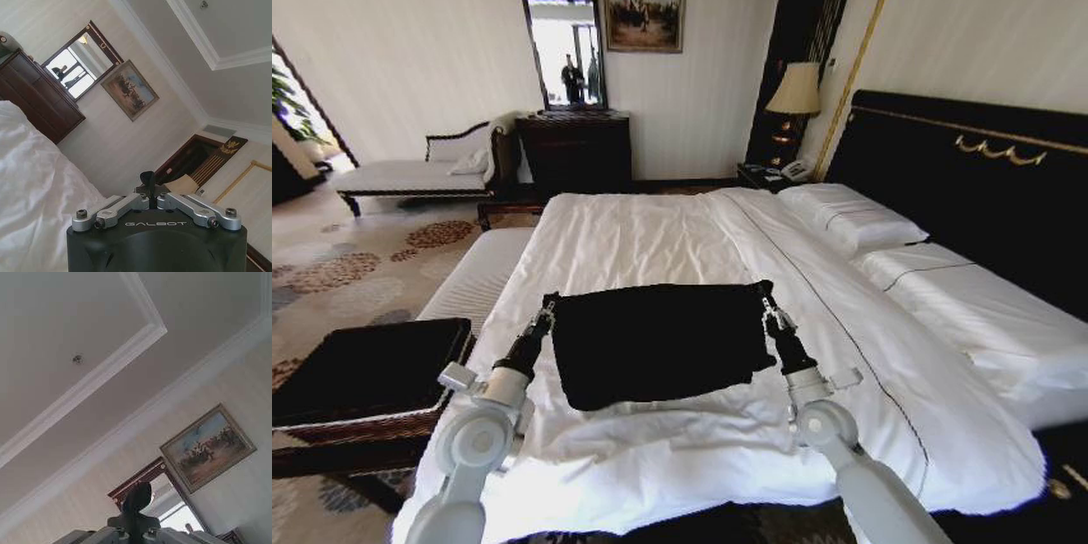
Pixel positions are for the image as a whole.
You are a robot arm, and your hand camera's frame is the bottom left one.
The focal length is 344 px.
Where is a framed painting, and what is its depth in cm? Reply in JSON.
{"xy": [206, 446], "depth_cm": 348.0}
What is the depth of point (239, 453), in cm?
335.0
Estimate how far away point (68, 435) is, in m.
3.43
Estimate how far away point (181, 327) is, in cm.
293.8
